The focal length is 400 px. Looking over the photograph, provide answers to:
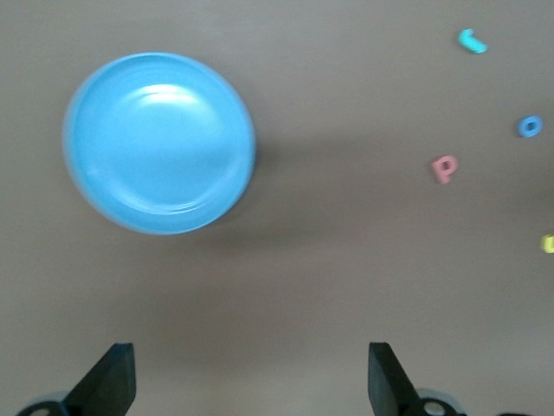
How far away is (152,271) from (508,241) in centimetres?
46.6

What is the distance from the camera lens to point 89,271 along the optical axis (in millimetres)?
490

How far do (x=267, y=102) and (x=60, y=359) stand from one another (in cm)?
42.7

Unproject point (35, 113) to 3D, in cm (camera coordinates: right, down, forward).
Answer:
(-26.5, -10.4, 43.0)

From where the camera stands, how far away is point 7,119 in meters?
0.43

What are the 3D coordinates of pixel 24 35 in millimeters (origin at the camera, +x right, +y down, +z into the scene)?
(-263, -180, 407)

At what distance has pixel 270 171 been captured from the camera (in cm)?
47.1

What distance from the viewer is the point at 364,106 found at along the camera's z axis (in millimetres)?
457

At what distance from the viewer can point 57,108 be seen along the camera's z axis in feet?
1.41

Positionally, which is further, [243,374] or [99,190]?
[243,374]

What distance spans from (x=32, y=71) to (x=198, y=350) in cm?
39.0

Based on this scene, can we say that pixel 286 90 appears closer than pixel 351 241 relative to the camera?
Yes

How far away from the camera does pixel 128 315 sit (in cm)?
51.2

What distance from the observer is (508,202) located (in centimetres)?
50.7

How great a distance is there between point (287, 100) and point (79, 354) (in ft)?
1.39

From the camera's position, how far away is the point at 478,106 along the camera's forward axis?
0.47m

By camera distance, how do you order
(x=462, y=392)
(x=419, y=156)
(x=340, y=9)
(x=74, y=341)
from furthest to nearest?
1. (x=462, y=392)
2. (x=74, y=341)
3. (x=419, y=156)
4. (x=340, y=9)

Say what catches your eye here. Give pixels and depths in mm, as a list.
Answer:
- blue plate (158, 142): 446 mm
